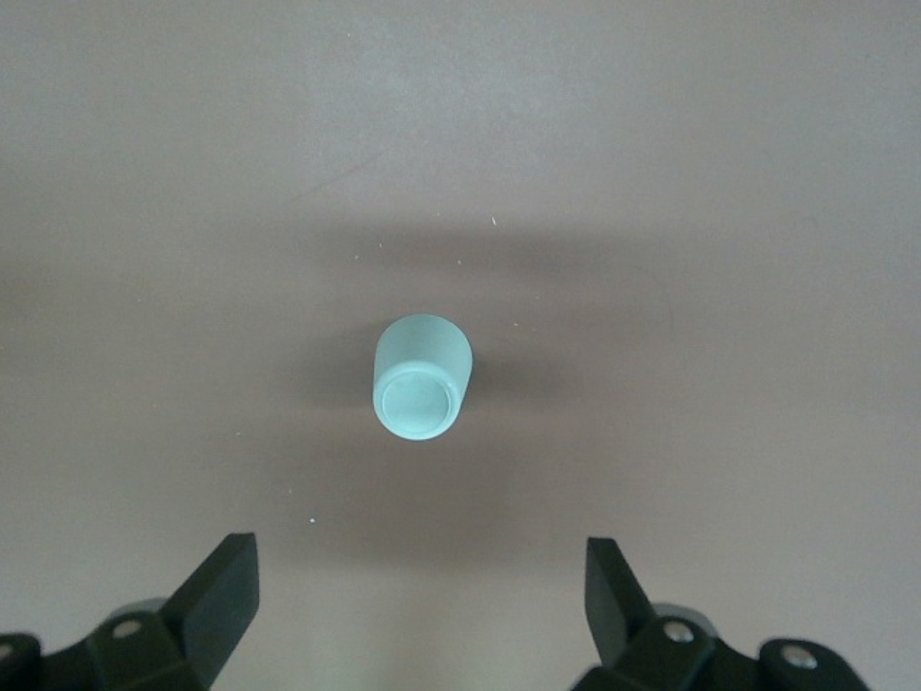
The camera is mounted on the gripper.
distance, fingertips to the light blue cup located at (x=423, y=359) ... 0.205 m
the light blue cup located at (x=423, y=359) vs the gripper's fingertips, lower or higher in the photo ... higher
